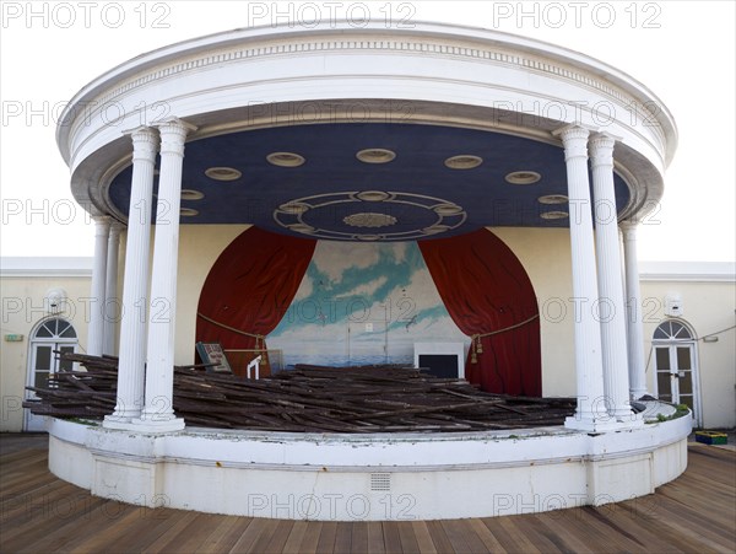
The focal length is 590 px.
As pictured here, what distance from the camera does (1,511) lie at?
6.57 meters

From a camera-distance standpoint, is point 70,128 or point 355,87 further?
point 70,128

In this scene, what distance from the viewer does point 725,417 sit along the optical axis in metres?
14.9

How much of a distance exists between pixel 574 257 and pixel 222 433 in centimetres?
483

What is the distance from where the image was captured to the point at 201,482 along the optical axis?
646cm

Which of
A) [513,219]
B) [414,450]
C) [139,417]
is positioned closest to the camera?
[414,450]

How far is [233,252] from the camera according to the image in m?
14.1

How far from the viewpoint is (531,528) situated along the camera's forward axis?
586cm

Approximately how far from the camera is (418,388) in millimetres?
9281

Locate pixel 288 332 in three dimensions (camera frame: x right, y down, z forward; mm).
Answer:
(-2018, 1408, 14922)

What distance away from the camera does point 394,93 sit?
6.98m

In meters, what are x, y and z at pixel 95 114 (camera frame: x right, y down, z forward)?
(-4.01, -2.38, 8.59)

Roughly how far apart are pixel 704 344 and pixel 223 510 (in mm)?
13524

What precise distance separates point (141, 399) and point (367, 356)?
8.04 m

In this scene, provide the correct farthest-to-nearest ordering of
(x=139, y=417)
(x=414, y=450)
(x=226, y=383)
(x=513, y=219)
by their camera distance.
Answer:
(x=513, y=219) → (x=226, y=383) → (x=139, y=417) → (x=414, y=450)

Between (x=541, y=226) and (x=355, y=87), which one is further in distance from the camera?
(x=541, y=226)

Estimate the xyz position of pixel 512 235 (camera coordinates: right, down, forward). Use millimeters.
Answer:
(3479, -1007, 14125)

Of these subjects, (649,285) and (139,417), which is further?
(649,285)

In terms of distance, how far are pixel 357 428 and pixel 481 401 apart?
249 cm

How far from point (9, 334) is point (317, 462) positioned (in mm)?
11634

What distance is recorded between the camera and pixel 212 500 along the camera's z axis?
20.9 feet

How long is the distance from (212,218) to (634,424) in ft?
31.6

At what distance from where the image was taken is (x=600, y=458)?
6.72 m
